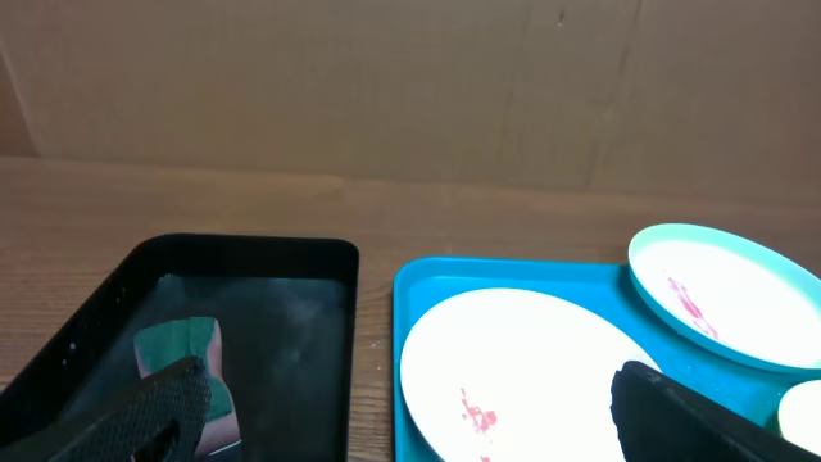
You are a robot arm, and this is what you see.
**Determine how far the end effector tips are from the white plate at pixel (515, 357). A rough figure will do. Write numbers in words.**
twenty-five centimetres

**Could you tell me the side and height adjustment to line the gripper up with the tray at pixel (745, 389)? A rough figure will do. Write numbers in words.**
twenty-five centimetres to the right and seventeen centimetres down

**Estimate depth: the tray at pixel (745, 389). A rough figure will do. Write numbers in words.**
thirty-one centimetres

